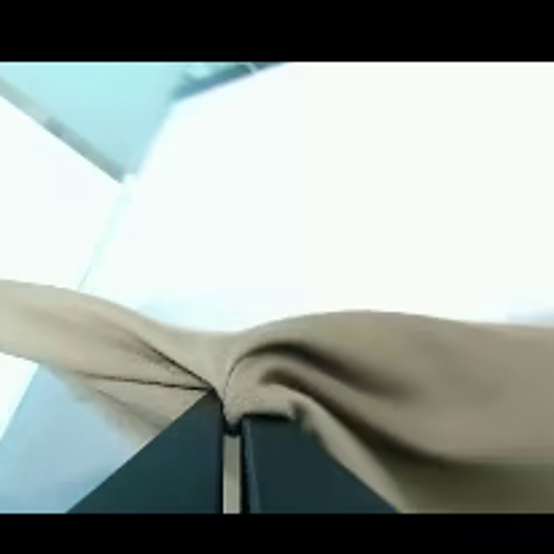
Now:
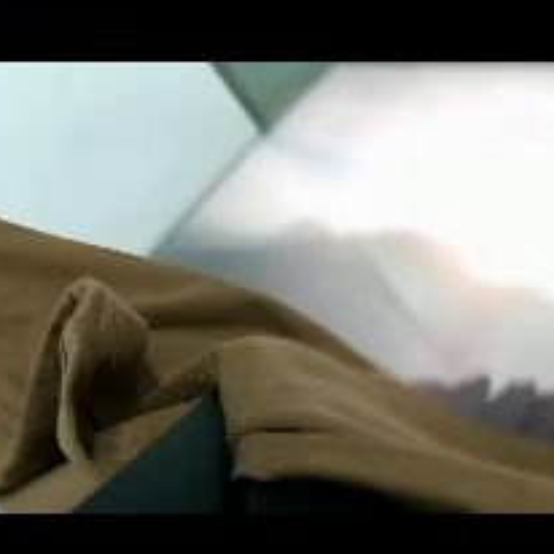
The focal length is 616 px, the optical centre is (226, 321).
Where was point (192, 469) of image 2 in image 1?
on the gripper
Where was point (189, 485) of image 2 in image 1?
on the gripper
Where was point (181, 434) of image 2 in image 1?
on the gripper
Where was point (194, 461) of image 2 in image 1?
on the gripper
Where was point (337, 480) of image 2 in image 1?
on the gripper
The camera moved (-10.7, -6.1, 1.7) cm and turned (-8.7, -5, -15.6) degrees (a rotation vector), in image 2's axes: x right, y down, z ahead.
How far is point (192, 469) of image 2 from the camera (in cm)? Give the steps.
Same point in image 1: it moves with the camera, so can't triangulate
Estimated depth ≈ 11.3 cm
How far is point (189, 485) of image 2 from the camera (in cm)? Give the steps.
Same point in image 1: it moves with the camera, so can't triangulate
Estimated depth ≈ 10.6 cm
